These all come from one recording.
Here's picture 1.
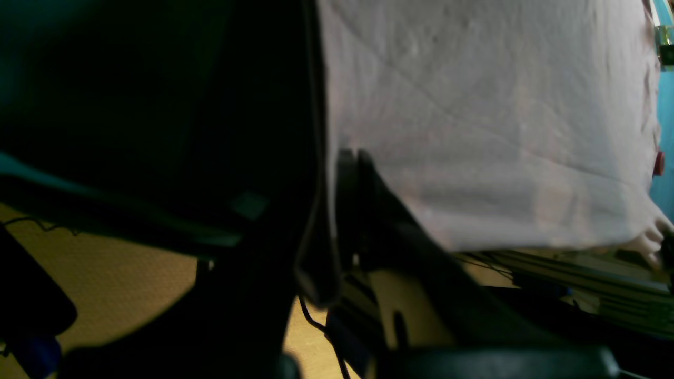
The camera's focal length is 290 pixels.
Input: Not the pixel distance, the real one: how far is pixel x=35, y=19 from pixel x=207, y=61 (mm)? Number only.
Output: 48
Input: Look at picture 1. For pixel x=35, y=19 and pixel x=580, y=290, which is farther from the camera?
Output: pixel x=580, y=290
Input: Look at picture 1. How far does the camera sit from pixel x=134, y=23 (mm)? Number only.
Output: 96
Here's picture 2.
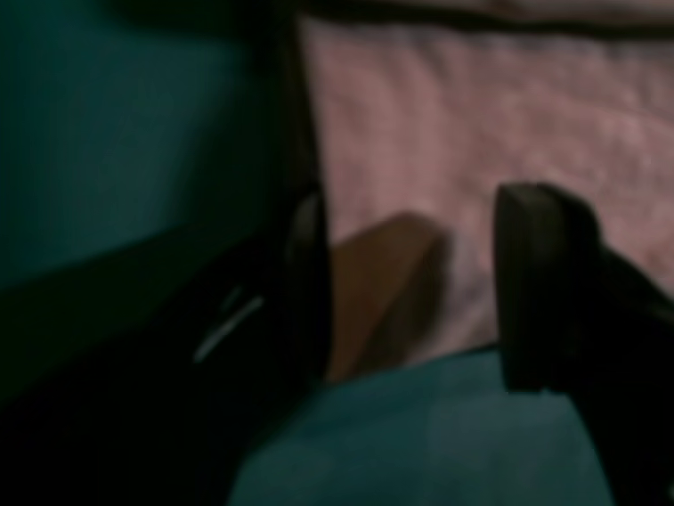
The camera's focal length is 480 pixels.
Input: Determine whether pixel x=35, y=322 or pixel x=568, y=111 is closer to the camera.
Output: pixel x=35, y=322
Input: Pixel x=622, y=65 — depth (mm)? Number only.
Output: 136
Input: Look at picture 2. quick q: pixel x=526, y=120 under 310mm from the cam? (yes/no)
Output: Yes.
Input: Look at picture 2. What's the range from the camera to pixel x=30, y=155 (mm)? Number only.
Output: 106
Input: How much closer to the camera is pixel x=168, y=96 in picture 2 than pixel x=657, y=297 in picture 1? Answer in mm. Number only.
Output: 552
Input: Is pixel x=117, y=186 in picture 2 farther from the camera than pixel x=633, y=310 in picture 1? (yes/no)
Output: No.
